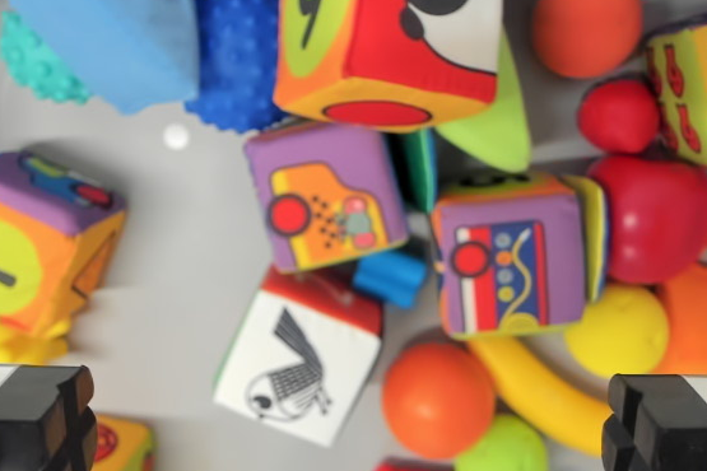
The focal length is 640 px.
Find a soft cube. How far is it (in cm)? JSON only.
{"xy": [382, 18], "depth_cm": 25.5}
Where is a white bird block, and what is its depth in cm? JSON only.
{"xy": [303, 369], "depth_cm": 37.7}
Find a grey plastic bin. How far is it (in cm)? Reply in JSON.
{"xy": [198, 255], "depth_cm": 44.5}
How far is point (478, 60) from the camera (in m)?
0.274
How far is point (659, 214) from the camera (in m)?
0.359
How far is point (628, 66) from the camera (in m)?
0.405
